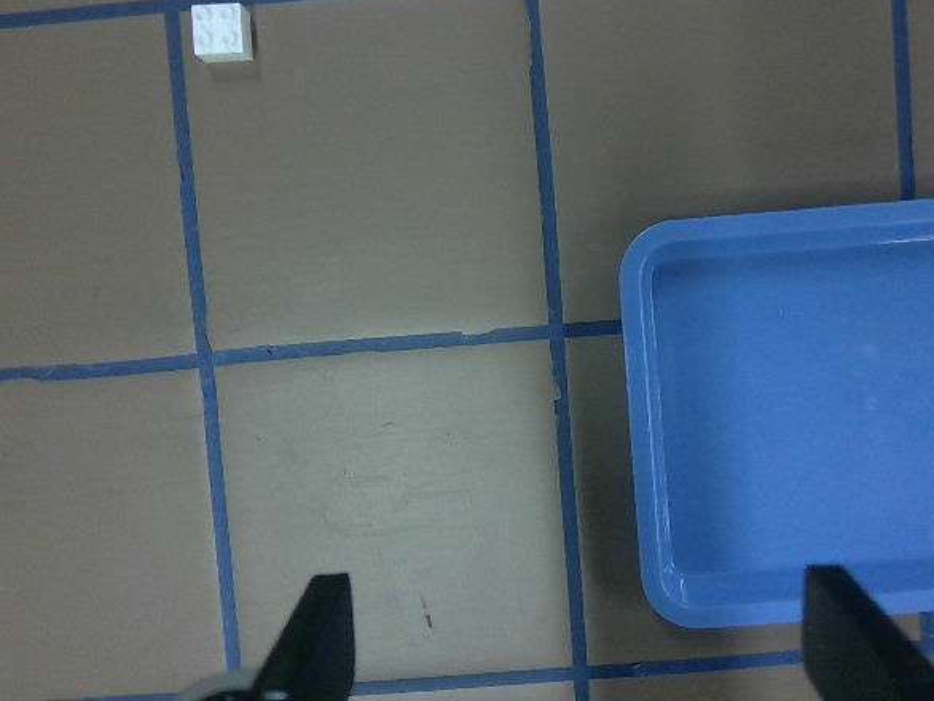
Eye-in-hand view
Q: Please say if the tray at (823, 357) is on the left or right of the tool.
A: Right.
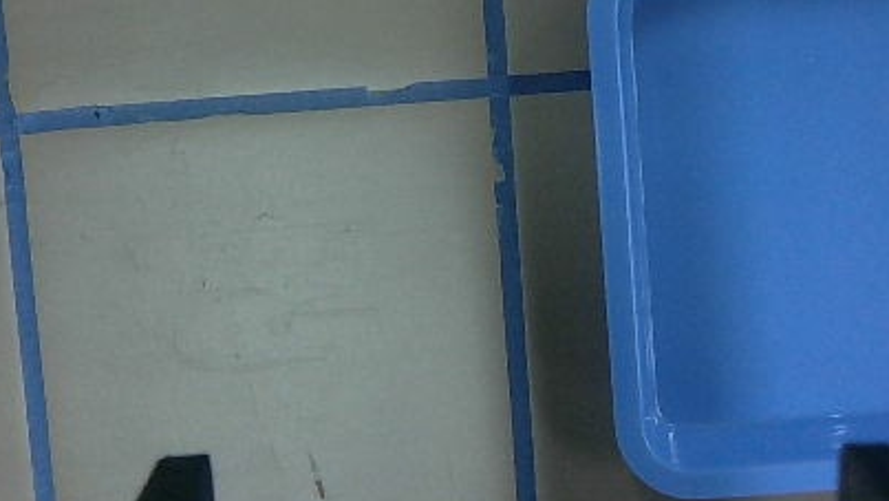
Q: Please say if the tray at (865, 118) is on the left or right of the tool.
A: Right.
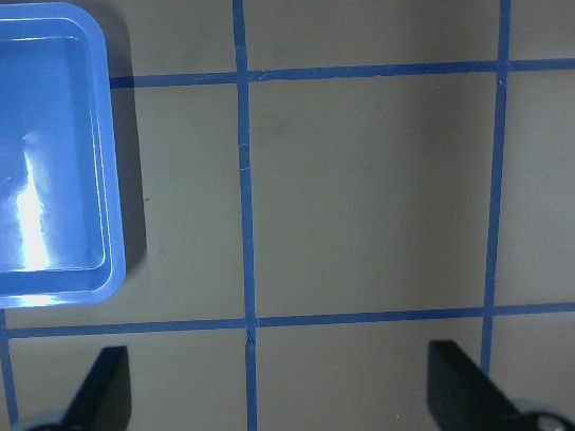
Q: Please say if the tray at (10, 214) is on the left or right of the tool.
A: Left.
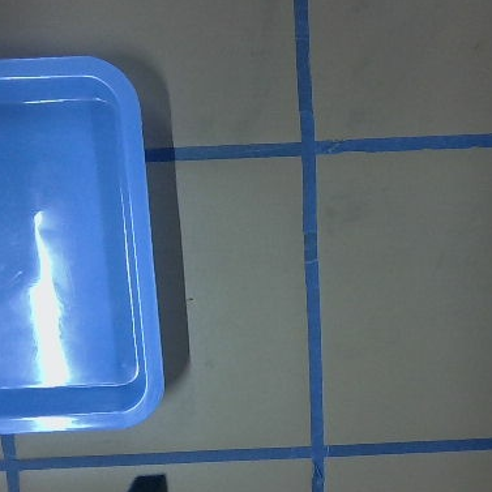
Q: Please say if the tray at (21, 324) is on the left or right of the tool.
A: Left.
